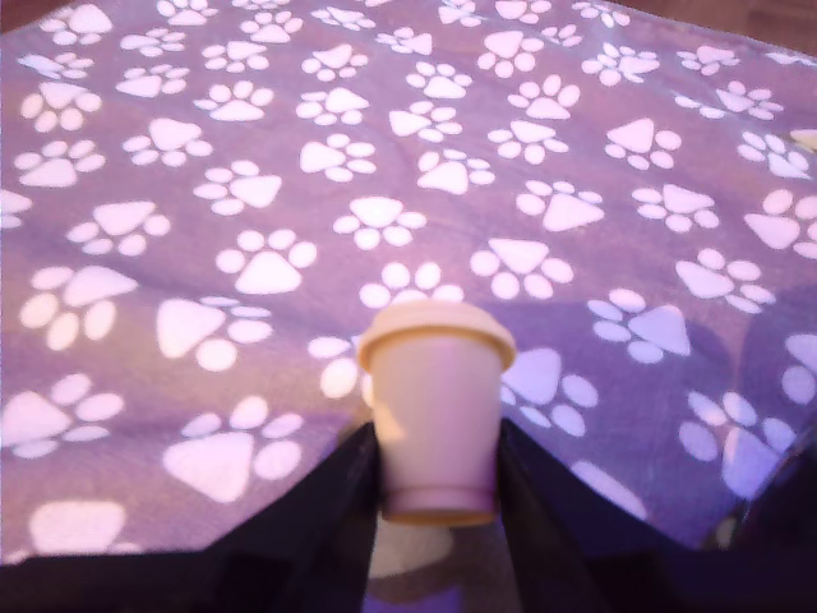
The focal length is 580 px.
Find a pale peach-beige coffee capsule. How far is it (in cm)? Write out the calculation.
Position in the image: (434, 410)
Edges: (430, 522), (438, 300)
Apparent size = √((438 - 430)² + (522 - 300)²) = 222 px
True size ≈ 4.4 cm
Depth = focal length · true size / apparent size = 580 · 4.4 / 222 = 11.5 cm
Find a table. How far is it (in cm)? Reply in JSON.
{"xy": [257, 192], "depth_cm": 22.4}
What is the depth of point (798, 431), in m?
0.162
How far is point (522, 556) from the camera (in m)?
0.106
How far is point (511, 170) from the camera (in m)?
0.239
